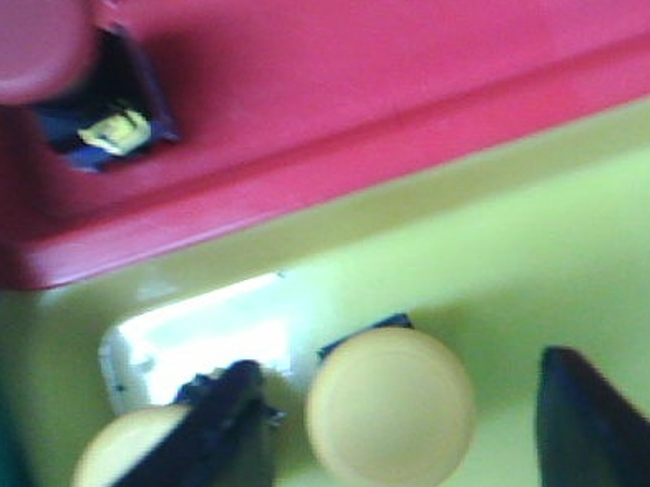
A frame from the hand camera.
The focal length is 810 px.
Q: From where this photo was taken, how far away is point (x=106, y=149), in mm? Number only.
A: 235
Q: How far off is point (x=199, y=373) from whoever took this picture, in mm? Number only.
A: 253
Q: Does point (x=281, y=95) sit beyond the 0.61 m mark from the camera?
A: no
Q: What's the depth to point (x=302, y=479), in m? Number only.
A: 0.262
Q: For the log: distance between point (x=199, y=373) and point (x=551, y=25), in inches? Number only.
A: 6.3
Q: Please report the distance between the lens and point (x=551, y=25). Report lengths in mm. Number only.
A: 265
